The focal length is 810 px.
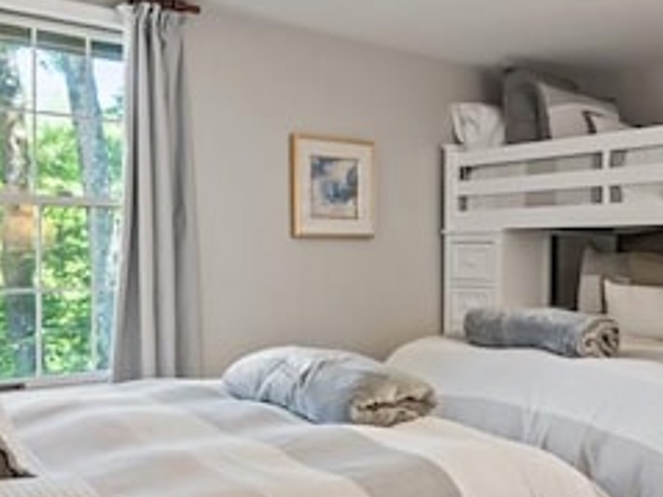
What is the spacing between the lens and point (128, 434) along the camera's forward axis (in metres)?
1.76

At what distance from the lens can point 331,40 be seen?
3902mm

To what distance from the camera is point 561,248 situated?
4.40 m

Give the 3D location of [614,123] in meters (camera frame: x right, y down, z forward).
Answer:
(1.48, -0.65, 4.19)

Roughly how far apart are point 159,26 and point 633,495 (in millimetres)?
2452

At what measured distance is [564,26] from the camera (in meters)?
3.74

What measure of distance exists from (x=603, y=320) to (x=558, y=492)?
1521mm

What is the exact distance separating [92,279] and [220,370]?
65cm

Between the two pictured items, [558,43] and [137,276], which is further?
[558,43]

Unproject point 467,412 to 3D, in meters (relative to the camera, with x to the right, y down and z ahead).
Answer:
(0.49, 0.58, 2.85)

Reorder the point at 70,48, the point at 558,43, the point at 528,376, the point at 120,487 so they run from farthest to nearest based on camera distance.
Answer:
1. the point at 558,43
2. the point at 70,48
3. the point at 528,376
4. the point at 120,487

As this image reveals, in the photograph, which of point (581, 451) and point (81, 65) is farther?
point (81, 65)

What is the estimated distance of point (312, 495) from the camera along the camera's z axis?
133cm

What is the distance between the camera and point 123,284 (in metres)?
3.22

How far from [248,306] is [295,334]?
0.28 m

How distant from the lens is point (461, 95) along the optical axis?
174 inches

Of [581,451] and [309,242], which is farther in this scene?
[309,242]

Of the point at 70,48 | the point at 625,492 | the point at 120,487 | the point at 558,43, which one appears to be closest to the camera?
the point at 120,487

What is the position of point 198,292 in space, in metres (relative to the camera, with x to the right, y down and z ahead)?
(-0.54, 0.18, 3.37)

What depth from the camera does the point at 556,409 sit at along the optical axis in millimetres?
2615

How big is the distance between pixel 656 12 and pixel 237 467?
9.76 feet

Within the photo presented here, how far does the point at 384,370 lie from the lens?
2.03m

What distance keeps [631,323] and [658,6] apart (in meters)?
1.37
